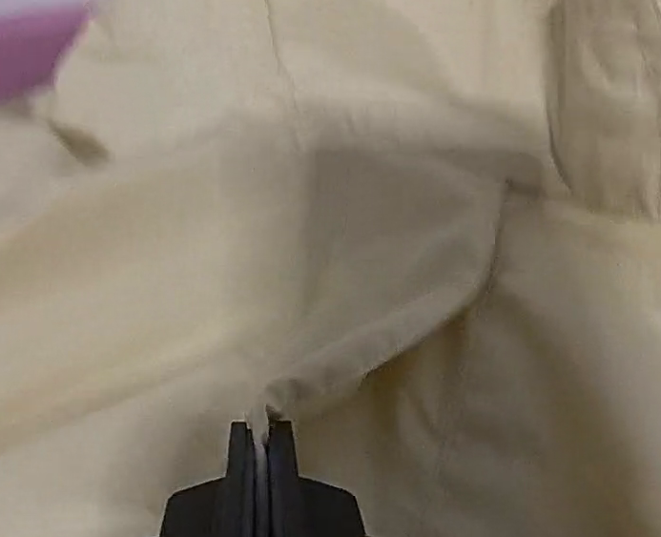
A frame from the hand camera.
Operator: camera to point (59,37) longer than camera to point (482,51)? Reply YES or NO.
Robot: YES
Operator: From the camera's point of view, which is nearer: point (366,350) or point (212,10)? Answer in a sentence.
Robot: Point (366,350) is nearer the lens.
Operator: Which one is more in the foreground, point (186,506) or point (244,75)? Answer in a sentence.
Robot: Point (186,506) is closer to the camera.
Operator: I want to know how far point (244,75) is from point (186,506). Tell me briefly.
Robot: About 13.6 centimetres, straight-line.
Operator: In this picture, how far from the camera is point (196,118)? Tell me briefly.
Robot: Depth: 17.4 centimetres.
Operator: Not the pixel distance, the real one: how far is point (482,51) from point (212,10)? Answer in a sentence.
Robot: I get 9.1 centimetres.
